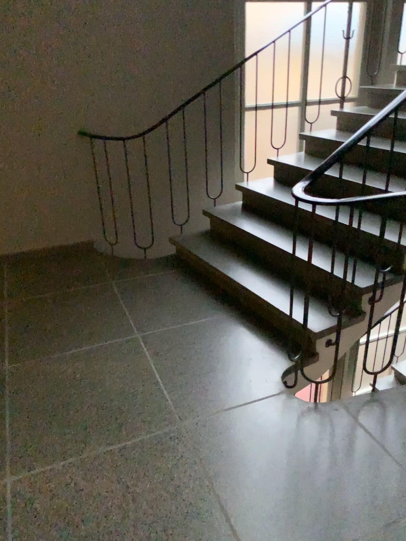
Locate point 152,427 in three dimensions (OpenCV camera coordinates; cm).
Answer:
(-21, 67, 185)

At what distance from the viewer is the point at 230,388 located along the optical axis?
2059mm

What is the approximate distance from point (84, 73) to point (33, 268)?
1.45 m

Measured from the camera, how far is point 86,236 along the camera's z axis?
3617 millimetres

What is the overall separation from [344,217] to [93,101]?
196 cm

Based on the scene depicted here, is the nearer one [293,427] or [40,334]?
[293,427]

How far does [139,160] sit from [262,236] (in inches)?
49.8

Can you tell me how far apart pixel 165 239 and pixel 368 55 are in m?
2.64

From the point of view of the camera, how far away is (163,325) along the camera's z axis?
2.57 meters

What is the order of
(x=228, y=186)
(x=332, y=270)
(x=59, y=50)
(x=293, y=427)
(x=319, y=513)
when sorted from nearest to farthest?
1. (x=319, y=513)
2. (x=293, y=427)
3. (x=332, y=270)
4. (x=59, y=50)
5. (x=228, y=186)

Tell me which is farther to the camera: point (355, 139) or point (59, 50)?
point (59, 50)

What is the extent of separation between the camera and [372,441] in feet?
5.70

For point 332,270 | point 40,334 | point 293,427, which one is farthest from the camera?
point 40,334

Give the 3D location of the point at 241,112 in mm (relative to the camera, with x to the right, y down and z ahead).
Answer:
(301, -1180, 3463)

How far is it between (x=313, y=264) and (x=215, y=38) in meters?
2.17

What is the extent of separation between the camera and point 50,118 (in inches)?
126

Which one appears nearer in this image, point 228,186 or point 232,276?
point 232,276

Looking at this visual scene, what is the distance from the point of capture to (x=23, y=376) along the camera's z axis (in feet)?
7.15

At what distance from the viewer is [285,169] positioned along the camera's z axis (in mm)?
3455

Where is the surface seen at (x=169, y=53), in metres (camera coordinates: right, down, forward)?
(-0.25, -1.58, 3.34)

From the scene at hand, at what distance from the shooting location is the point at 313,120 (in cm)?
401

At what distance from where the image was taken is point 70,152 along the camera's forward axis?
10.9 feet

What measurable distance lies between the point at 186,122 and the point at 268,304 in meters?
1.84
